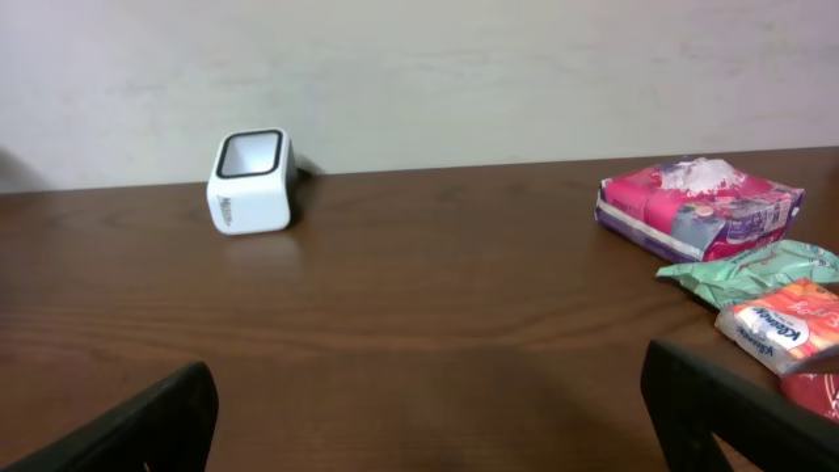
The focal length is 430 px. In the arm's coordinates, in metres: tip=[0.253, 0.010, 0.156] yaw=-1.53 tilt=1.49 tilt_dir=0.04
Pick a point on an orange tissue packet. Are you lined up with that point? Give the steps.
Orange tissue packet: at (787, 321)
Where the gripper would land, going straight down: below the image
Gap right in the image ≈ 0.238 m
Gap up in the image ≈ 0.149 m
Image right, in the arm's axes = (cos(yaw), sin(yaw)) = (cos(-1.53), sin(-1.53)) = (0.041, -0.999)
Image up, in the arm's axes = (-sin(yaw), cos(yaw)) = (0.999, 0.041)
Move = gap right × image right + gap up × image up = 0.238 × (0.041, -0.999) + 0.149 × (0.999, 0.041) = (0.159, -0.232) m
New position = tip + move = (0.253, 0.010) + (0.159, -0.232) = (0.412, -0.222) m
Distance to move = √(0.159² + (-0.232)²) = 0.281 m
Lined up (within 0.02 m)? 0.281 ≥ 0.02, so no
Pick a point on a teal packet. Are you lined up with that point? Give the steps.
Teal packet: at (747, 268)
Where the gripper would land, going straight down: below the image
Gap right in the image ≈ 0.248 m
Gap up in the image ≈ 0.204 m
Image right, in the arm's axes = (cos(yaw), sin(yaw)) = (cos(-1.53), sin(-1.53)) = (0.041, -0.999)
Image up, in the arm's axes = (-sin(yaw), cos(yaw)) = (0.999, 0.041)
Move = gap right × image right + gap up × image up = 0.248 × (0.041, -0.999) + 0.204 × (0.999, 0.041) = (0.214, -0.239) m
New position = tip + move = (0.253, 0.010) + (0.214, -0.239) = (0.467, -0.229) m
Distance to move = √(0.214² + (-0.239)²) = 0.321 m
Lined up (within 0.02 m)? 0.321 ≥ 0.02, so no
